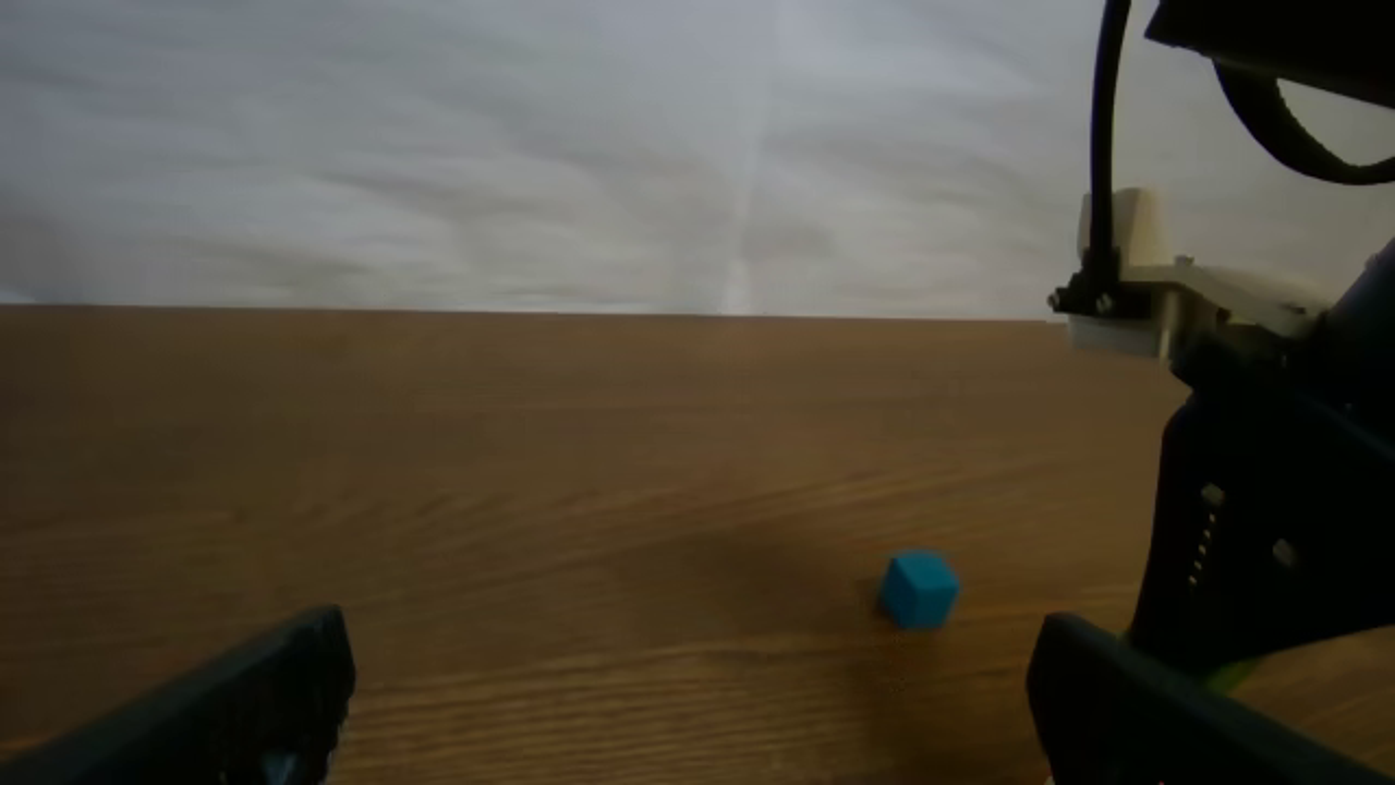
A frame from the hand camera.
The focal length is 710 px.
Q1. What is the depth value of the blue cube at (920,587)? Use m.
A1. Roughly 0.350 m from the viewpoint.

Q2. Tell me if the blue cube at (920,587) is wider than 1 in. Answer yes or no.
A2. Yes.

